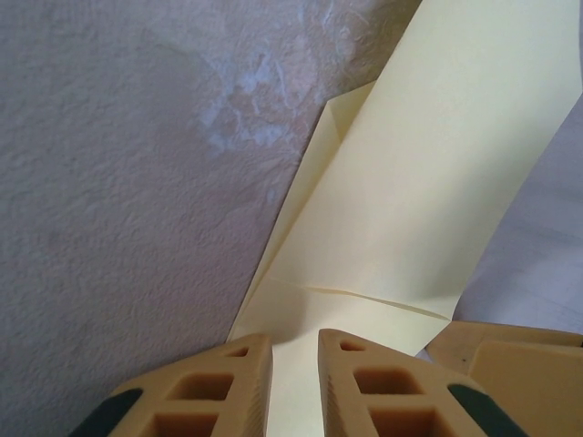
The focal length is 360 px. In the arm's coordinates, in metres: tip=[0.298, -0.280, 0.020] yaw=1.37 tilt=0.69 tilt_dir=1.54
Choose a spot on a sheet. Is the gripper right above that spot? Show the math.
Sheet: pixel (428, 182)
Spot straight below the gripper: (285, 341)
Gap right in the image ≈ 0.057 m
Gap up in the image ≈ 0.035 m
Image right, in the arm's axes = (cos(yaw), sin(yaw)) = (cos(1.37), sin(1.37)) = (0.199, 0.980)
Image up, in the arm's axes = (-sin(yaw), cos(yaw)) = (-0.980, 0.199)
Move = gap right × image right + gap up × image up = 0.057 × (0.199, 0.980) + 0.035 × (-0.980, 0.199) = (-0.023, 0.063) m
Target = tip + move = (0.298, -0.280) + (-0.023, 0.063) = (0.275, -0.217) m
Length of the move = √((-0.023)² + 0.063²) = 0.067 m
Lined up (within 0.02 m)? 0.067 ≥ 0.02, so no
